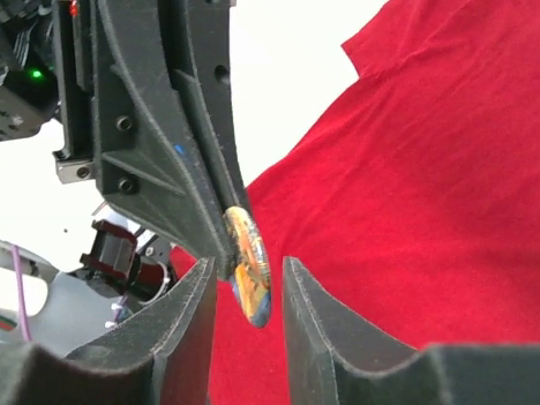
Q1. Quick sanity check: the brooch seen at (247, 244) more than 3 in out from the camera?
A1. yes

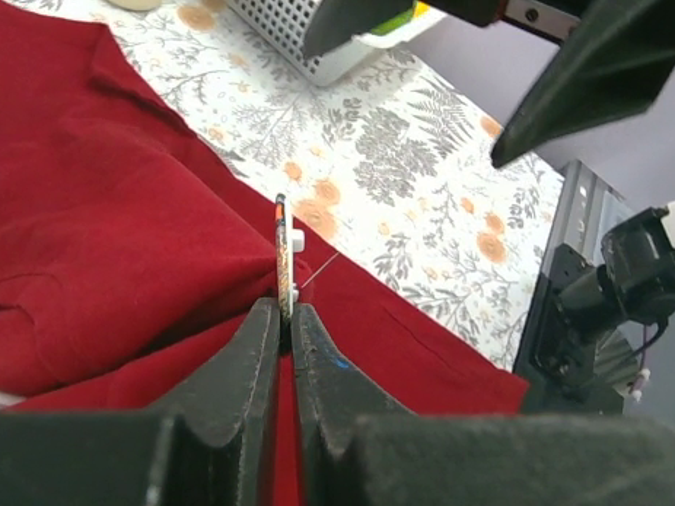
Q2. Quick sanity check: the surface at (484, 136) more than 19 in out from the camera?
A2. yes

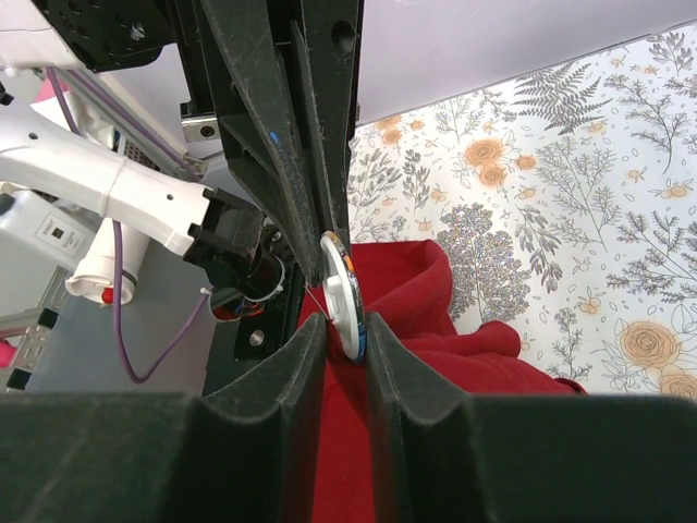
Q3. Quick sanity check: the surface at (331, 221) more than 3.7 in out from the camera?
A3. yes

